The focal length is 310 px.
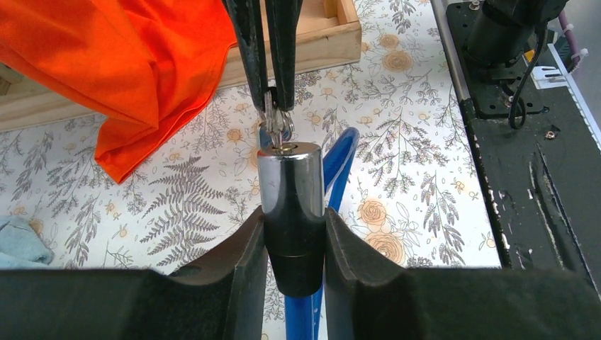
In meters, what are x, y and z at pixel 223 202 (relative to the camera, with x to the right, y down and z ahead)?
(-0.090, 0.034, 0.350)

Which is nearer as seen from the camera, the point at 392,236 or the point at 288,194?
the point at 288,194

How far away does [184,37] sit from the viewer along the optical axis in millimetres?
440

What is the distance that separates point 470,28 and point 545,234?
28.2 centimetres

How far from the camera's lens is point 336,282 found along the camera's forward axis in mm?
82

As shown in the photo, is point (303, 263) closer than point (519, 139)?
Yes

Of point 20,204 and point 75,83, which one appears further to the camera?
point 20,204

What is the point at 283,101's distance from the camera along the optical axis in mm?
105

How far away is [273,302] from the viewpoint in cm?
29.4

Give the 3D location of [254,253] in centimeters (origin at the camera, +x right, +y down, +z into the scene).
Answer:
(-1.4, 2.4, 9.0)

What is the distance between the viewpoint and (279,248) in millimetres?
116

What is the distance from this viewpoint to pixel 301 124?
1.268 feet

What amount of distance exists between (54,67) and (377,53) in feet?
1.22

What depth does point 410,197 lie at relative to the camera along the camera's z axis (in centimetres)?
32.4

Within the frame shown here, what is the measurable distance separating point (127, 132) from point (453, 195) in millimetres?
396

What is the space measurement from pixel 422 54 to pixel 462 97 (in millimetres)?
85

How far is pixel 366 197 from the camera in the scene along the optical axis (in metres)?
0.33

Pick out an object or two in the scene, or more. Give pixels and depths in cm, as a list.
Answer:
- lock (290, 184): 10.6 cm
- small grey key (275, 127): 10.8 cm
